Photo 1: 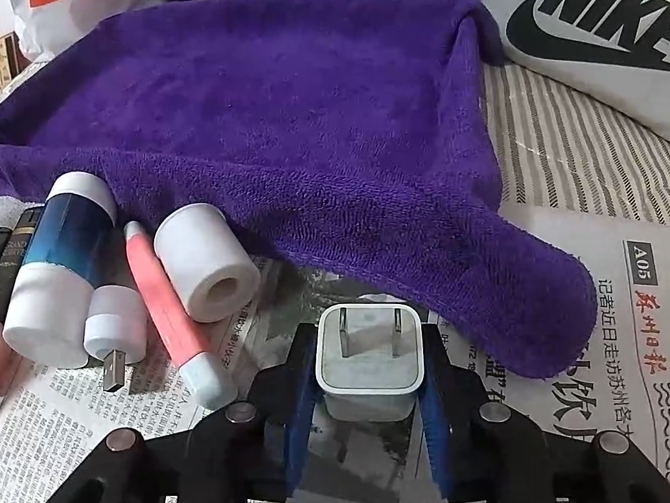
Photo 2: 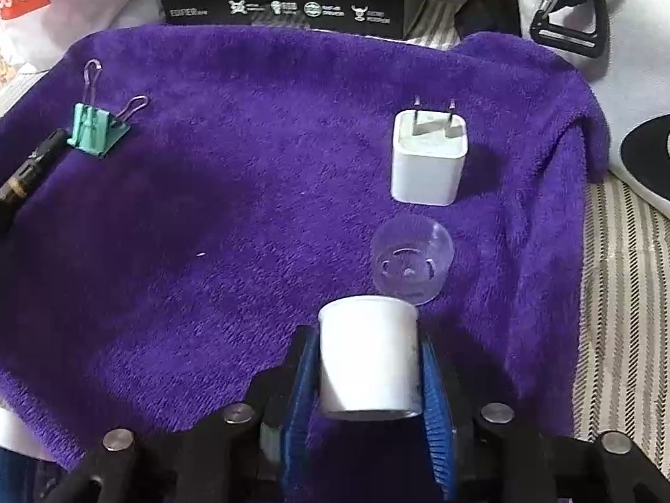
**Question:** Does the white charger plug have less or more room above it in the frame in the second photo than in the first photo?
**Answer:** less

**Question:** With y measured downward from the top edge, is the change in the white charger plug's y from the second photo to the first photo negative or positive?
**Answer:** positive

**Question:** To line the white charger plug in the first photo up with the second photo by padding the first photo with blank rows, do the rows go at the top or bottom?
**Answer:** bottom

